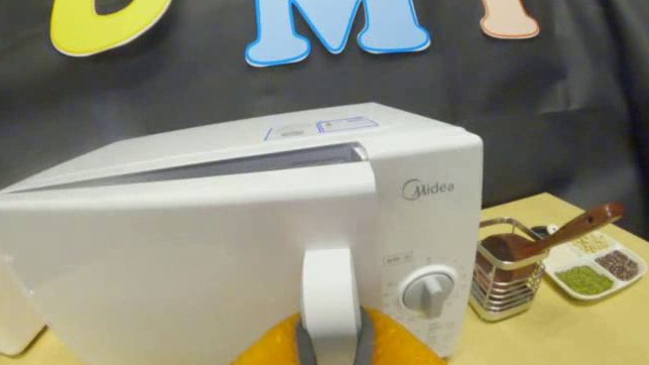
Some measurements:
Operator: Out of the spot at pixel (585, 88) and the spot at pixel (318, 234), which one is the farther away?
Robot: the spot at pixel (585, 88)
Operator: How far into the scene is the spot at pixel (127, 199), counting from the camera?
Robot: around 14.3 centimeters
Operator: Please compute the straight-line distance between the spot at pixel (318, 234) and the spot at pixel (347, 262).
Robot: around 2.0 centimeters
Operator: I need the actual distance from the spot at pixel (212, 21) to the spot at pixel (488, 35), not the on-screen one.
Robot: around 58.2 centimeters
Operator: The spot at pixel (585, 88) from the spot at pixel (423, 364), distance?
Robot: around 91.7 centimeters
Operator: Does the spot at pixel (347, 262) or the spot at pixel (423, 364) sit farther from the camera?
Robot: the spot at pixel (347, 262)
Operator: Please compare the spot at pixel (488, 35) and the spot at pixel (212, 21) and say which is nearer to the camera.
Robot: the spot at pixel (212, 21)
